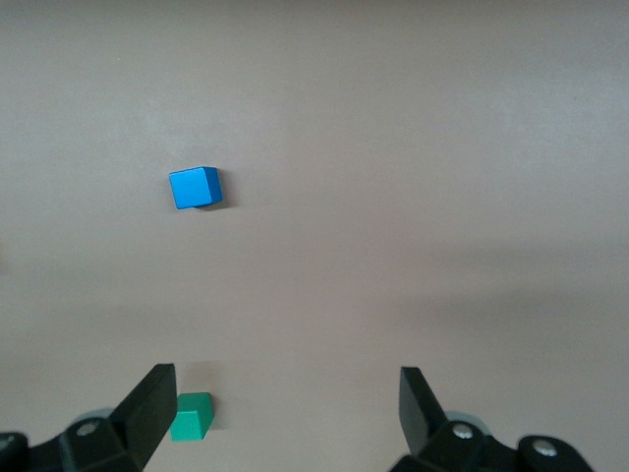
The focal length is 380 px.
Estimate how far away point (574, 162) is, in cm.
51.2
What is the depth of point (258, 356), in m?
0.587
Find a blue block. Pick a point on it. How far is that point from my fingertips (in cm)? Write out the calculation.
Where the fingertips would meet: at (291, 376), depth ≈ 16.4 cm
Blue block: at (195, 187), depth ≈ 49.7 cm
Forward = object depth - fingertip depth = 49.7 - 16.4 = 33.3 cm
Right of the fingertips ≈ -14.9 cm
Down from the fingertips ≈ -12.5 cm
Distance = √(forward² + right² + down²) = √(33.3² + (-14.9)² + (-12.5)²) = 38.6 cm
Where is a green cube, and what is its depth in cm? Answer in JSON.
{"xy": [191, 415], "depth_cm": 55.6}
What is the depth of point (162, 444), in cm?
62.5
